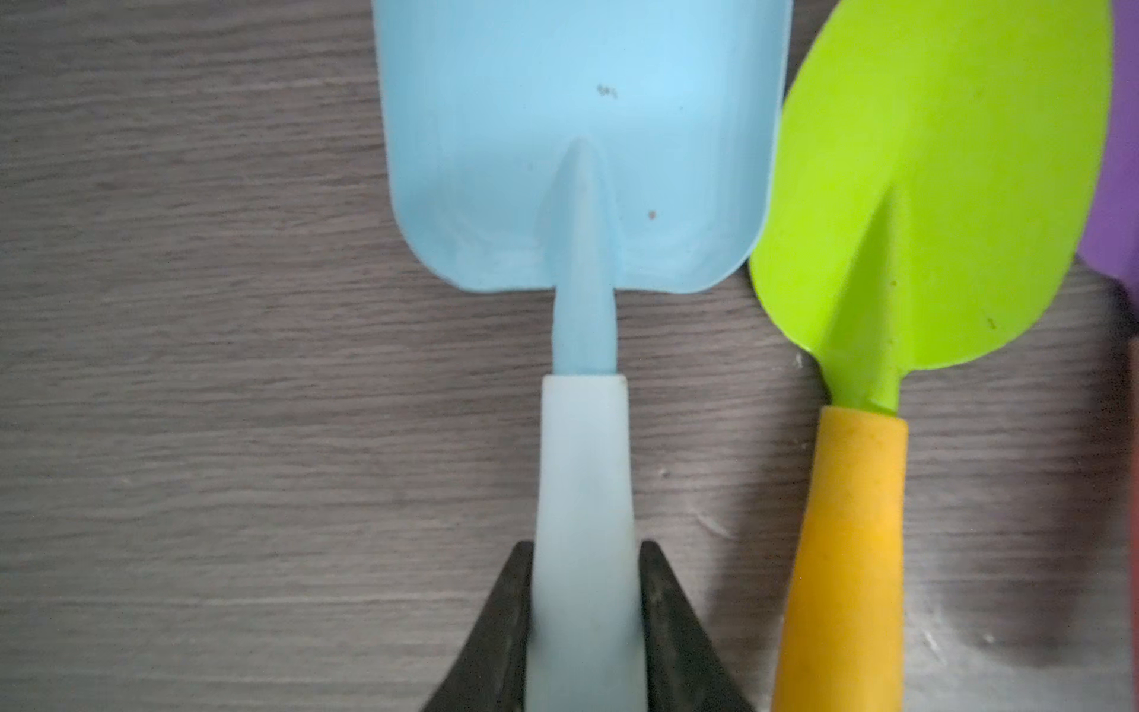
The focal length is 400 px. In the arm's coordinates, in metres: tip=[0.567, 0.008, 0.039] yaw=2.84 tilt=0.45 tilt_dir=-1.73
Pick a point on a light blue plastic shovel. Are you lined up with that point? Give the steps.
Light blue plastic shovel: at (579, 124)
Going straight down, the gripper lands at: (581, 567)
Gap right in the picture ≈ 0.001 m
Gap up in the picture ≈ 0.099 m
Picture right, in the arm's axes = (cos(yaw), sin(yaw)) = (cos(2.84), sin(2.84)) = (-0.955, 0.297)
Picture up, in the arm's axes = (-sin(yaw), cos(yaw)) = (-0.297, -0.955)
Move = gap right × picture right + gap up × picture up = 0.001 × (-0.955, 0.297) + 0.099 × (-0.297, -0.955) = (-0.030, -0.094) m
Goal = tip + move = (0.567, 0.008) + (-0.030, -0.094) = (0.537, -0.086) m
Length of the move = √((-0.030)² + (-0.094)²) = 0.099 m
Lined up (within 0.02 m)? 0.099 ≥ 0.02, so no
